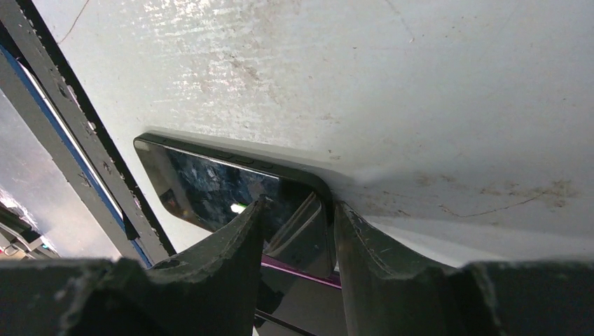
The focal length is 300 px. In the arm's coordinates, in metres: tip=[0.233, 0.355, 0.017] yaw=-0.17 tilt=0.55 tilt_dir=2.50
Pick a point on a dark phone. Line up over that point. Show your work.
Dark phone: at (209, 180)
Spot straight below the gripper: (299, 203)
Offset right in the picture ≈ -0.061 m
Offset up in the picture ≈ -0.009 m (measured parallel to the ground, though from here the point appears above the landing spot)
Picture right, in the arm's axes = (cos(yaw), sin(yaw)) = (cos(-0.17), sin(-0.17)) = (0.986, -0.169)
Picture up, in the arm's axes = (-sin(yaw), cos(yaw)) = (0.169, 0.986)
Move = offset right * picture right + offset up * picture up = -0.061 * (0.986, -0.169) + (-0.009) * (0.169, 0.986) = (-0.062, 0.001) m
Target = tip + move = (0.233, 0.355) + (-0.062, 0.001) = (0.171, 0.356) m
Distance to move = sqrt((-0.062)^2 + 0.001^2) = 0.062 m
Already lined up (within 0.02 m)? 0.062 >= 0.02, so no
